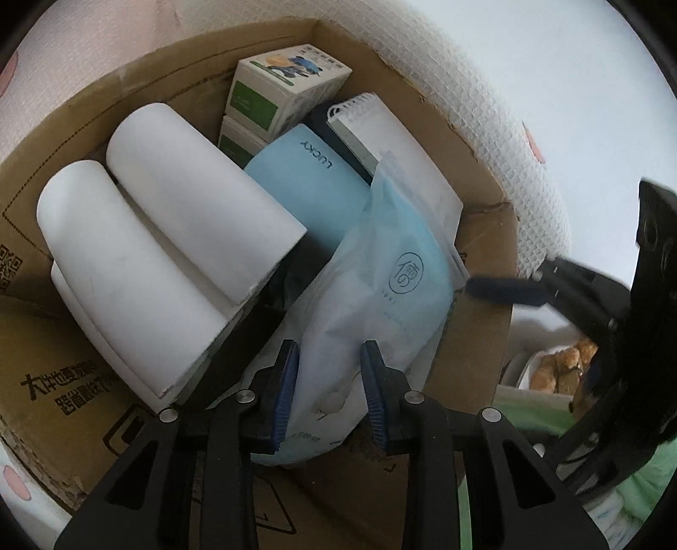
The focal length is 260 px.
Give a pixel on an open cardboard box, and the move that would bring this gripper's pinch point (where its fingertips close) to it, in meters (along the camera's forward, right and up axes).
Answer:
(478, 339), offset (0.025, 0.099, -0.005)

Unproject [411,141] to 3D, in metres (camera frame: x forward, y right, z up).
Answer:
(0.194, 0.065, 0.119)

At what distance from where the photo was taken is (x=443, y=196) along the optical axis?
0.205 m

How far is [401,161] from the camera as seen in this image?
0.179 metres

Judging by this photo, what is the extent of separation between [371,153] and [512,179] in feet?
0.472

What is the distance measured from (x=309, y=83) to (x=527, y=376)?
614 mm

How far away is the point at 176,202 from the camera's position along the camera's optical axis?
3.42 inches

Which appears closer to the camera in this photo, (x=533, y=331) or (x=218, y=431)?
(x=218, y=431)

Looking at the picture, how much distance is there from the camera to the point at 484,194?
0.687ft

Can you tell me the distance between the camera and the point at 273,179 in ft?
0.519

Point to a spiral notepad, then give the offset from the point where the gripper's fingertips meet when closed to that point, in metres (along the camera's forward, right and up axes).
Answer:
[381, 140], offset (0.042, 0.035, 0.140)

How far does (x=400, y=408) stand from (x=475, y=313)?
0.401 feet

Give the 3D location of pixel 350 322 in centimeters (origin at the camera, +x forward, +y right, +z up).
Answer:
(12.2, 0.7, -2.0)

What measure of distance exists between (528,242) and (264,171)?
26.1cm

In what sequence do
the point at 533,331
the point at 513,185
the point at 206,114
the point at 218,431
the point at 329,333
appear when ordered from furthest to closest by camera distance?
1. the point at 533,331
2. the point at 513,185
3. the point at 206,114
4. the point at 329,333
5. the point at 218,431

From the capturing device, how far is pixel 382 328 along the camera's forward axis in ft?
0.439

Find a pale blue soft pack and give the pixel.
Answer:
[381,292]

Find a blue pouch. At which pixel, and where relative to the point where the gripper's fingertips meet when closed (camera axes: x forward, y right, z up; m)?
(305,186), offset (0.033, -0.019, 0.097)

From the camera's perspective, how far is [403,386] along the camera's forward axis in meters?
0.089

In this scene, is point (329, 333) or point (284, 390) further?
point (329, 333)

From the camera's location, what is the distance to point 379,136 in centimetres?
17.2
